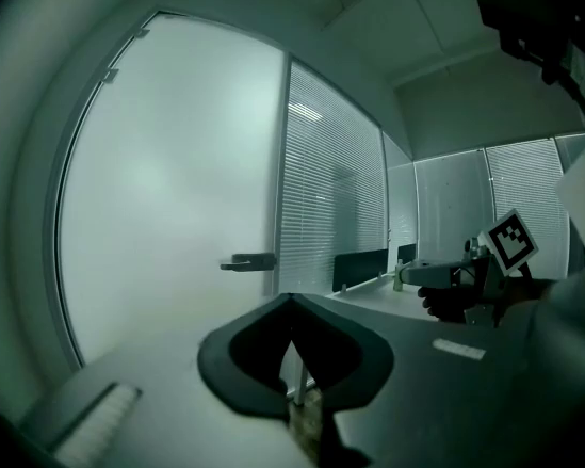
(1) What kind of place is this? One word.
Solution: Office
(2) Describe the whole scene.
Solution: A wide-angle, green-tinted view shows a dim room with a large frosted door on the left and glass panels with blinds beyond it. Dark gripper jaws are in the foreground above a pale surface. On the right is some dark equipment with a black-and-white square marker, and dark screens stand on a desk behind it.
(3) Distance from the surface at (254, 290) to the surface at (374, 256) in cm? Just the number.
Solution: 98.6
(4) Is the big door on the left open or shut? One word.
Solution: Shut
(5) How much distance lies between the door at (162, 181) and the surface at (323, 244), point to point in cm? Just the number.
Solution: 86.7
